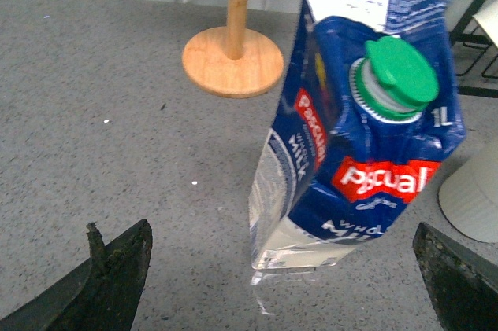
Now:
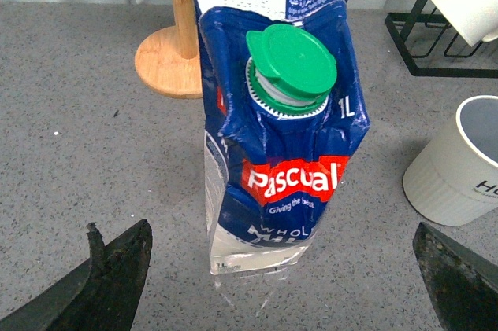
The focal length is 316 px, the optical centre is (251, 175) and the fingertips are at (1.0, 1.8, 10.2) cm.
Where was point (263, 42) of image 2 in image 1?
[380, 51]
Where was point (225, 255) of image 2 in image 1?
[278, 249]
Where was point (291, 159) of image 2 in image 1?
[380, 161]
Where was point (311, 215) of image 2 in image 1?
[390, 215]
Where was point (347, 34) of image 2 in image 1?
[447, 50]
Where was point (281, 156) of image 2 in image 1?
[374, 157]
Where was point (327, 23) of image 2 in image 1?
[427, 39]
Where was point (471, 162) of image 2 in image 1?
out of view
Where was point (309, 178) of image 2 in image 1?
[393, 180]
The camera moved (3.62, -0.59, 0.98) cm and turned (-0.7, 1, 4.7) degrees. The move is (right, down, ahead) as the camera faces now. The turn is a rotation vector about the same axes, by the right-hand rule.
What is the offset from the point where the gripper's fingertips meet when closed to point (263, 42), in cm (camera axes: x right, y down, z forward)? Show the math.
Same point in image 1: (380, 51)
Lens distortion: small
Without the rotation = (380, 51) rotated by (0.7, -1, -4.7) degrees = (364, 37)
Disparity in x = 364 - 263 = 101 px
Pixels from centre = 364 - 251 = 113 px
Depth = (focal length · move right - pixels from centre · move ahead) / disparity = (316 · 3.62 - 113 · 0.98) / 101 = (1143.92 - 110.74) / 101 = 1033.18 / 101 = 10.2 cm
Right of the camera = (x - centre x) · depth / focal length = (263 - 251) · 10.2 / 316 = 0.4 cm
Down from the camera = (y - centre y) · depth / focal length = (42 - 175) · 10.2 / 316 = -4.3 cm
From the fingertips = (right, down, depth) - fingertips = (0.4, -4.3, 10.2) - (1.0, 1.8, 10.2) = (-0.6, -6.1, 0.0) cm
Would closing now pinch that exact spot? no
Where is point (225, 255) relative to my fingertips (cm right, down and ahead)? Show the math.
Same point in image 1: (278, 249)
Lens distortion: small
Without the rotation = (278, 249) rotated by (0.7, -1, -4.7) degrees = (278, 243)
Disparity in x = 278 - 225 = 53 px
Pixels from centre = 278 - 251 = 27 px
Depth = (focal length · move right - pixels from centre · move ahead) / disparity = (316 · 3.62 - 27 · 0.98) / 53 = (1143.92 - 26.46) / 53 = 1117.46 / 53 = 21.1 cm
Right of the camera = (x - centre x) · depth / focal length = (225 - 251) · 21.1 / 316 = -1.7 cm
Down from the camera = (y - centre y) · depth / focal length = (255 - 175) · 21.1 / 316 = 5.3 cm
From the fingertips = (right, down, depth) - fingertips = (-1.7, 5.3, 21.1) - (1.0, 1.8, 10.2) = (-2.7, 3.5, 10.9) cm
Would closing now pinch that exact spot? no
